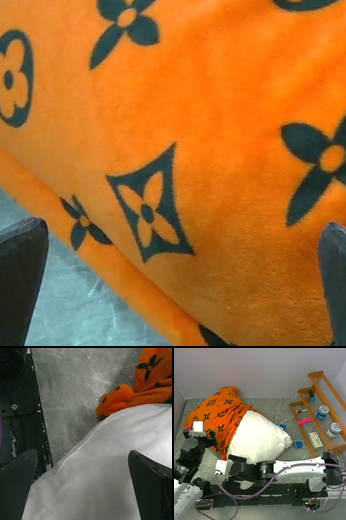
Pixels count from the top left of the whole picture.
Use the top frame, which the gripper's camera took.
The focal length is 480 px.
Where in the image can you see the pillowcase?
(232, 92)

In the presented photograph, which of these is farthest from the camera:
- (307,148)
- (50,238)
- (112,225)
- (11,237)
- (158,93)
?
(50,238)

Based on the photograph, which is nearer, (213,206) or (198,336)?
(213,206)

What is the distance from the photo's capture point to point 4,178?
38.2 cm

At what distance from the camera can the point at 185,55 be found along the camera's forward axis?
0.763 feet

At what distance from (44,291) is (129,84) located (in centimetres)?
22.8

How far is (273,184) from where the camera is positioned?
0.206 meters

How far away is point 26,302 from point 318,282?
12.2cm

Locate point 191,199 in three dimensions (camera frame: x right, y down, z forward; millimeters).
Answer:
(9, 13, 227)

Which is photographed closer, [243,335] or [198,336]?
[243,335]

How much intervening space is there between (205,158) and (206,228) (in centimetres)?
3.4

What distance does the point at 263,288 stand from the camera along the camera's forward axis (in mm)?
214

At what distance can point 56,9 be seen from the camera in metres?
0.285

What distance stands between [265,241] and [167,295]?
0.111 metres

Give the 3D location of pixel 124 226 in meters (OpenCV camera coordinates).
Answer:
(-0.027, 0.030, 0.272)

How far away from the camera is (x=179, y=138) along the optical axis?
22.9cm

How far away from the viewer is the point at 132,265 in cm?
31.2

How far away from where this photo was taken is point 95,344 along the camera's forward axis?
0.378m
